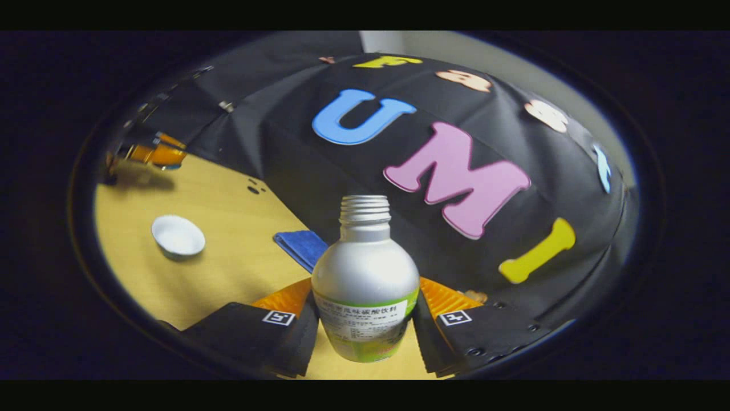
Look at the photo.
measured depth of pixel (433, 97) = 469mm.
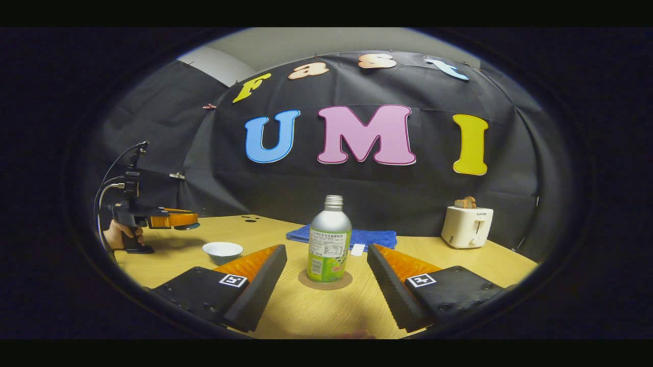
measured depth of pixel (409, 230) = 537mm.
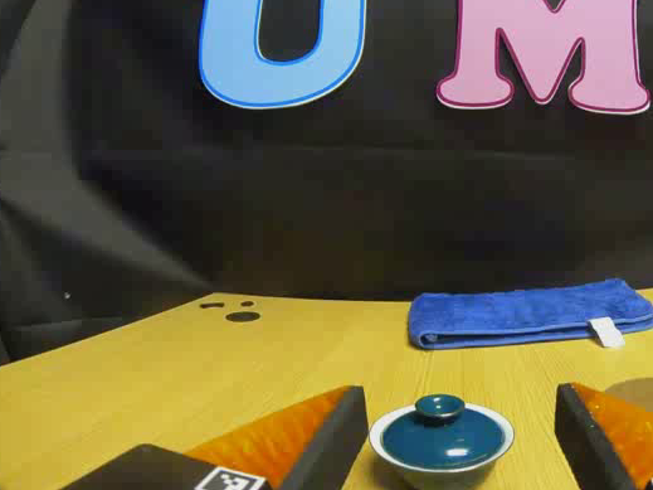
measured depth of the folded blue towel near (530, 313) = 480mm.
